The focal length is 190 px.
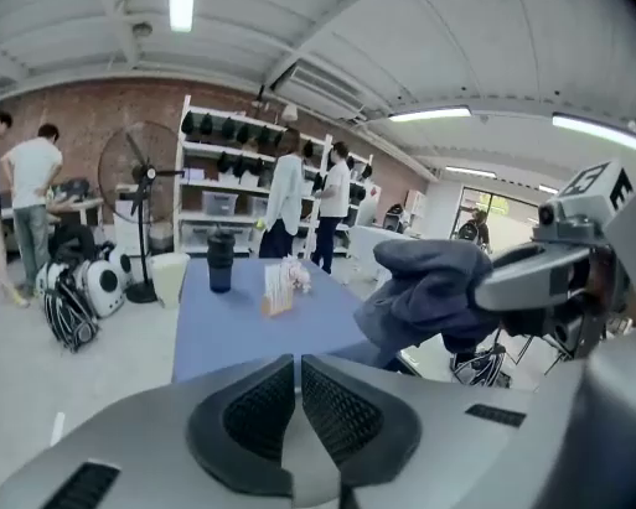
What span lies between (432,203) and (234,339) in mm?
6723

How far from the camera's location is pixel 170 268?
116.9 cm

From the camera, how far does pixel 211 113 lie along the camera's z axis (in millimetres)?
1650

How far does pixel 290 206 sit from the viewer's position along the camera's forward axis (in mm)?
1655

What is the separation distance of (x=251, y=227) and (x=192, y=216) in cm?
78.5

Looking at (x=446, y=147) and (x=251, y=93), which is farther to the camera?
(x=446, y=147)

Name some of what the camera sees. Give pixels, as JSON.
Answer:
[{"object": "cloth", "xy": [432, 295]}]

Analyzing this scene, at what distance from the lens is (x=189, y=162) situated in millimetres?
2049

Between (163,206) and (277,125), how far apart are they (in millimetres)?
1911

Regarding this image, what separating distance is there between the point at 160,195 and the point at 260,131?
64.01 inches

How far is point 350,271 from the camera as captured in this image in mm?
3125

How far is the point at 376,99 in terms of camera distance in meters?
2.45

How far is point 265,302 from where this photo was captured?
0.52 meters

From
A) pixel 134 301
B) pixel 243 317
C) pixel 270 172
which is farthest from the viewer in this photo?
pixel 270 172

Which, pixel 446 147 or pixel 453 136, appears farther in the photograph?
pixel 446 147

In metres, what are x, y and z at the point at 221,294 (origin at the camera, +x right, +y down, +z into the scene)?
(-0.314, 0.129, 0.554)

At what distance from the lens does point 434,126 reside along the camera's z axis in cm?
300.3

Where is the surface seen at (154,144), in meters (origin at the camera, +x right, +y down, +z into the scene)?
(-2.140, -1.540, 1.784)
